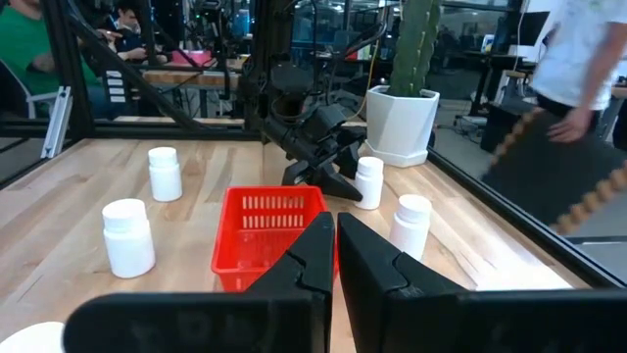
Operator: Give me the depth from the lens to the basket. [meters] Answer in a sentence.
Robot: The basket has a depth from the camera of 0.401 meters.
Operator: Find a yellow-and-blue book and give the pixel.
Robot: This image doesn't seem to have a yellow-and-blue book in it.
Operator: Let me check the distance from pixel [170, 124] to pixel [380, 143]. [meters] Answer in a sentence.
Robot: The estimated distance from pixel [380, 143] to pixel [170, 124] is 0.473 meters.
